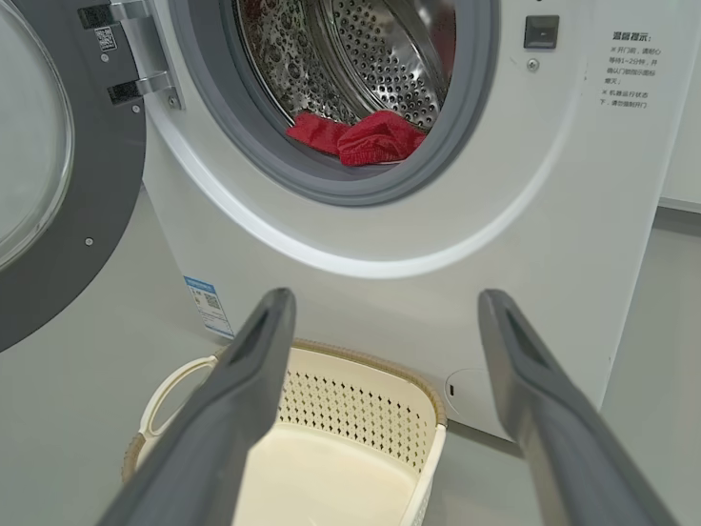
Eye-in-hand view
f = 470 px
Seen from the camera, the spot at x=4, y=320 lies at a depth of 41.7 cm.
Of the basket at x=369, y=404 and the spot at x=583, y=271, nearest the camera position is the spot at x=583, y=271.
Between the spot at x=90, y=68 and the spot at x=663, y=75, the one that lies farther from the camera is the spot at x=90, y=68.
